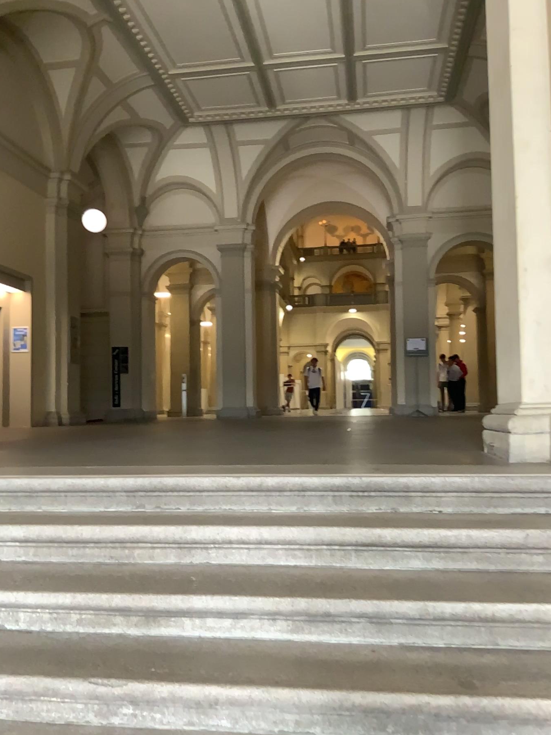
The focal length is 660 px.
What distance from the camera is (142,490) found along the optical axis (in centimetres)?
273

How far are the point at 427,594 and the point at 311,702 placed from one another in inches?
21.6

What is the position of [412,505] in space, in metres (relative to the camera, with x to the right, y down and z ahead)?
(0.52, 0.53, 2.52)

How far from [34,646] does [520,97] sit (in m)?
3.19

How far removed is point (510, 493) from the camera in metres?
2.46

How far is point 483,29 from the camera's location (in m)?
3.86

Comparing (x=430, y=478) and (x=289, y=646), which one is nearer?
(x=289, y=646)

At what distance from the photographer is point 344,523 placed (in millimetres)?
2541

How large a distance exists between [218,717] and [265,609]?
14.8 inches

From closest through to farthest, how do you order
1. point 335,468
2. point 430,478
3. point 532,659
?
1. point 532,659
2. point 430,478
3. point 335,468

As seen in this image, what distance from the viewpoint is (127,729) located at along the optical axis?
1.75 m

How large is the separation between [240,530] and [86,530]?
59cm

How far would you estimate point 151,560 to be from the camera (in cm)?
233

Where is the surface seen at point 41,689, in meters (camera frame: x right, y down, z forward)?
(-0.66, 0.90, 1.83)

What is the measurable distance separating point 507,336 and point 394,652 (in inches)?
71.6

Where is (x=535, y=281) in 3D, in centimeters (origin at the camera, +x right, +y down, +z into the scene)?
(126, -42, 320)

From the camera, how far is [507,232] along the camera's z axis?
10.7 ft

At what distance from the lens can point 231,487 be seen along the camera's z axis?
2730 mm

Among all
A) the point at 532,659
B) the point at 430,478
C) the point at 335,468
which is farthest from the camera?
the point at 335,468

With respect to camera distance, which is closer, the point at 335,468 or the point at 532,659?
the point at 532,659

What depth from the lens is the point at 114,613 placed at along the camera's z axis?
2118 millimetres

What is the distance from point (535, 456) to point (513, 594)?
3.54 feet
